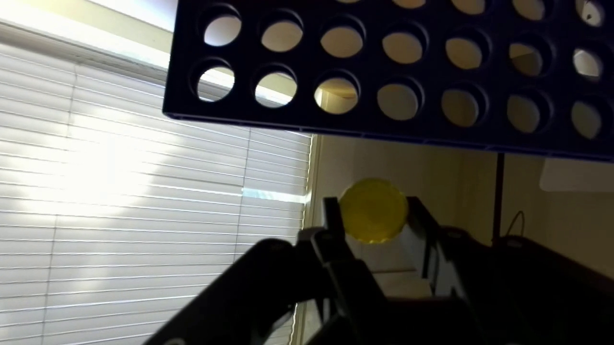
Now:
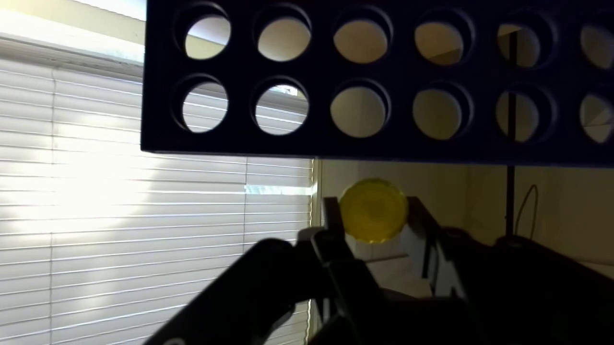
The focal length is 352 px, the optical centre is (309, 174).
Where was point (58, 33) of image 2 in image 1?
[84, 33]
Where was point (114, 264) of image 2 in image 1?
[112, 251]
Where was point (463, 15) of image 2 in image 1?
[421, 26]
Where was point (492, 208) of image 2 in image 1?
[480, 232]
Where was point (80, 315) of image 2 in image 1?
[74, 296]
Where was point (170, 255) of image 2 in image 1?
[165, 248]
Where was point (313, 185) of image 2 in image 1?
[308, 194]
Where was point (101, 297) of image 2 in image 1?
[96, 281]
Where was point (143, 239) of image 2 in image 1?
[141, 229]
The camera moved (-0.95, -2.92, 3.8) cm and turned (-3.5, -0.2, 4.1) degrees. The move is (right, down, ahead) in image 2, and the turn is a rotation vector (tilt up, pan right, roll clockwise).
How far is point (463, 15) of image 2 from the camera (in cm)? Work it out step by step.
Match in image 1: (421, 26)
Lens distortion: small
Corrected for the turn = (421, 26) rotated by (3.5, 0.2, -4.1) degrees = (414, -8)
Parallax in x = 414 − 463 = -49 px
Pixels from centre = 414 − 309 = 105 px
Depth = (focal length × move right − pixels from centre × move ahead) / parallax = (352 × (-0.95) − 105 × 3.8) / (-49) = (-334.4 − 399) / (-49) = -733.4 / (-49) = 15.0 cm
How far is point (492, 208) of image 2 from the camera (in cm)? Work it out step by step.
Match in image 1: (480, 232)
Lens distortion: small
Corrected for the turn = (480, 232) rotated by (3.5, 0.2, -4.1) degrees = (483, 198)
Parallax in y = 198 − 208 = -10 px
Pixels from centre = 198 − 174 = 24 px
Depth = (focal length × move down − pixels from centre × move ahead) / parallax = (352 × (-2.92) − 24 × 3.8) / (-10) = (-1027.84 − 91.2) / (-10) = -1119.04 / (-10) = 111.9 cm
